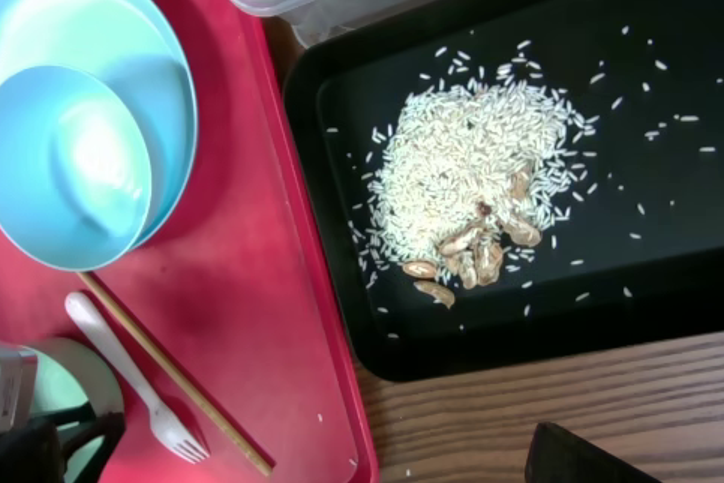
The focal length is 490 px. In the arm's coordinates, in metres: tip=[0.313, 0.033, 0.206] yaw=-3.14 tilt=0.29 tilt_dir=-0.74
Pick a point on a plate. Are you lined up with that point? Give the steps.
Plate: at (99, 35)
Spot straight below the gripper: (371, 244)
Offset right in the picture ≈ -0.173 m
Offset up in the picture ≈ 0.126 m
Picture right, in the arm's axes = (cos(yaw), sin(yaw)) = (cos(-3.14), sin(-3.14)) = (-1.000, -0.002)
Picture up, in the arm's axes = (-sin(yaw), cos(yaw)) = (0.002, -1.000)
Move = offset right × picture right + offset up × picture up = -0.173 × (-1.000, -0.002) + 0.126 × (0.002, -1.000) = (0.173, -0.126) m
New position = tip + move = (0.313, 0.033) + (0.173, -0.126) = (0.486, -0.093) m
Distance to move = √(0.173² + (-0.126)²) = 0.214 m
Lined up (within 0.02 m)? 0.214 ≥ 0.02, so no
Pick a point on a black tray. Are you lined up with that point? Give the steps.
Black tray: at (696, 273)
Spot straight below the gripper: (371, 244)
Offset right in the picture ≈ 0.174 m
Offset up in the picture ≈ -0.007 m
Picture right, in the arm's axes = (cos(yaw), sin(yaw)) = (cos(-3.14), sin(-3.14)) = (-1.000, -0.002)
Picture up, in the arm's axes = (-sin(yaw), cos(yaw)) = (0.002, -1.000)
Move = offset right × picture right + offset up × picture up = 0.174 × (-1.000, -0.002) + (-0.007) × (0.002, -1.000) = (-0.174, 0.007) m
New position = tip + move = (0.313, 0.033) + (-0.174, 0.007) = (0.139, 0.040) m
Distance to move = √((-0.174)² + 0.007²) = 0.174 m
Lined up (within 0.02 m)? 0.174 ≥ 0.02, so no
